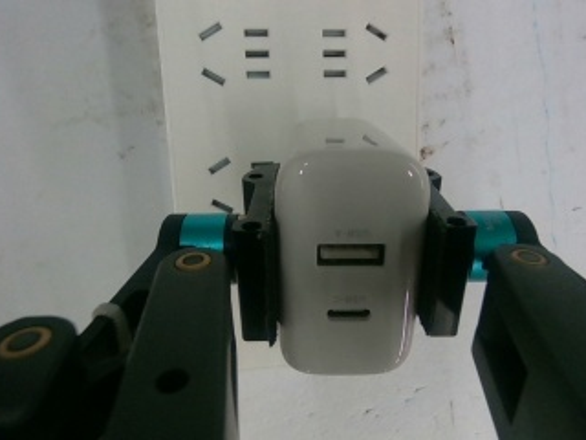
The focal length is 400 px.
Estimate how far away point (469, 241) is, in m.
0.083
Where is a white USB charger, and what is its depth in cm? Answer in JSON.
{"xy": [352, 266], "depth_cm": 8.8}
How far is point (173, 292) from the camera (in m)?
0.068
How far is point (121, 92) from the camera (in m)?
0.150
